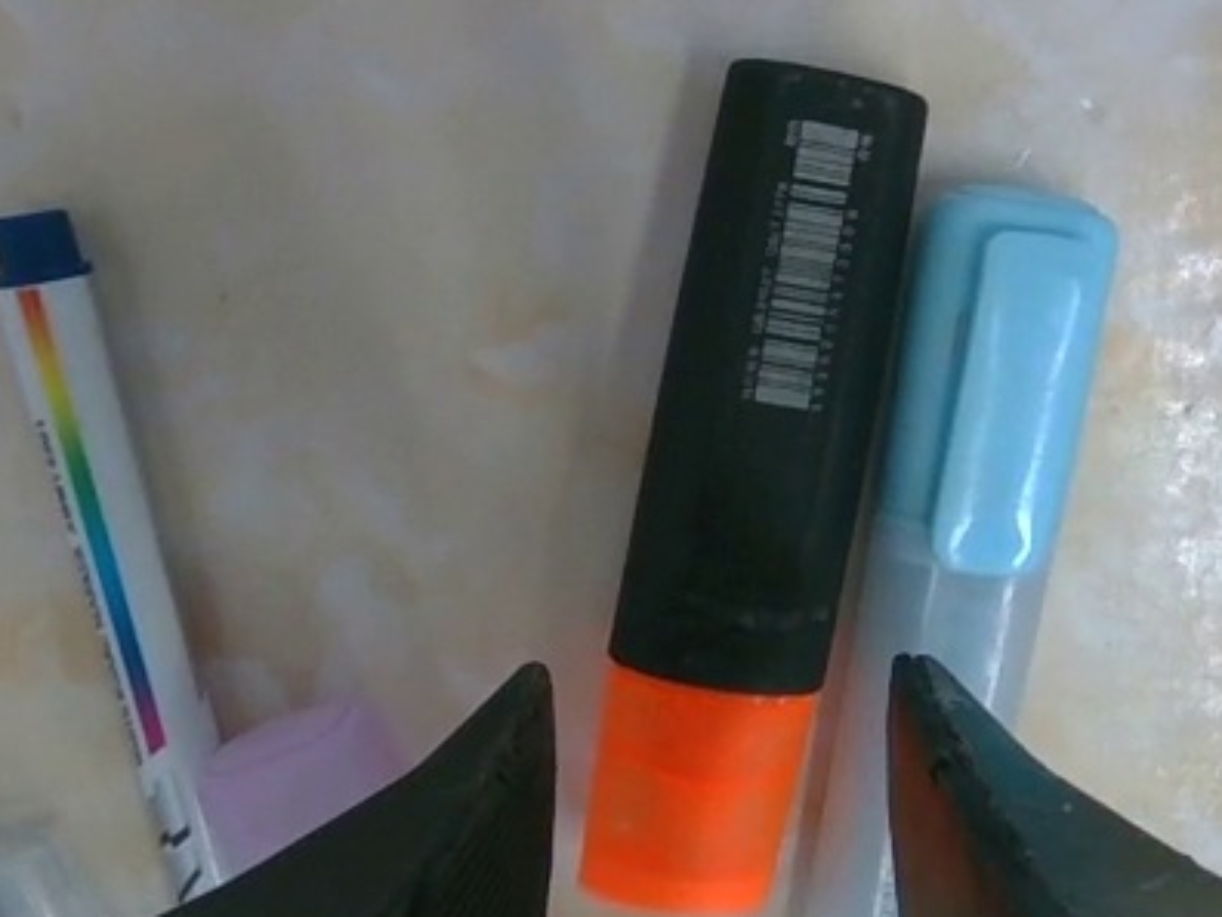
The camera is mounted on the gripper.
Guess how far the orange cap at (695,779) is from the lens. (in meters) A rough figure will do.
0.16 m
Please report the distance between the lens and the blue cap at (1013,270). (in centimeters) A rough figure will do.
15 cm
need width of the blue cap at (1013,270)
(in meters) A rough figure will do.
0.02 m
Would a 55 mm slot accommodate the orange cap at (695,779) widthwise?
yes
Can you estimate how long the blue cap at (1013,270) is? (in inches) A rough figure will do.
2 in
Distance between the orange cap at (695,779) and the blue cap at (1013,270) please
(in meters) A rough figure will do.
0.07 m
